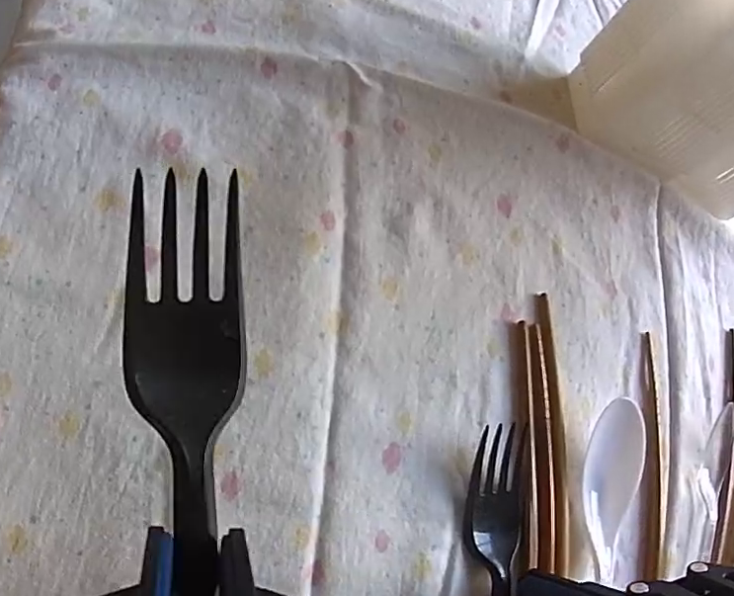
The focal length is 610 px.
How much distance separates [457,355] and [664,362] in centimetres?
12.6

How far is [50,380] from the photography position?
0.589 feet

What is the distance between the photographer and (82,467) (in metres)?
0.175

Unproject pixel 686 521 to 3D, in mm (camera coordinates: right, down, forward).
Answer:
(169, 99, 263)

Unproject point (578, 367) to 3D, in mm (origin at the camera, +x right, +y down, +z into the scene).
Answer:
(95, 27, 259)

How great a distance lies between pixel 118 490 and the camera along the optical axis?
0.581ft

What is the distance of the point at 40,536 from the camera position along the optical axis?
0.163 metres

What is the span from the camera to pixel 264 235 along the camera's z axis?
222 millimetres

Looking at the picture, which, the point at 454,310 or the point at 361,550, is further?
the point at 454,310

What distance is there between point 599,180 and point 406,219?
120 millimetres

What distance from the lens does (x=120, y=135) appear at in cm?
21.4

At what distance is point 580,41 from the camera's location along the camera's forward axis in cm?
33.8

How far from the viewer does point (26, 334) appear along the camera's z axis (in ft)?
0.592

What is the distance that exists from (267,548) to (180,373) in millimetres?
100

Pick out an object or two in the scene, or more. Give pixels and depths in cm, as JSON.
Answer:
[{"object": "counter", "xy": [297, 76], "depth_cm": 24.9}, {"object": "black fork", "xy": [186, 363], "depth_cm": 11.7}]

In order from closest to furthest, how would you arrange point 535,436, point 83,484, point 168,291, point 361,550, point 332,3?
point 168,291 → point 83,484 → point 361,550 → point 535,436 → point 332,3

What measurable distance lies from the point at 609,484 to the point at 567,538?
1.34 inches

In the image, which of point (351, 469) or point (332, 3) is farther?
point (332, 3)
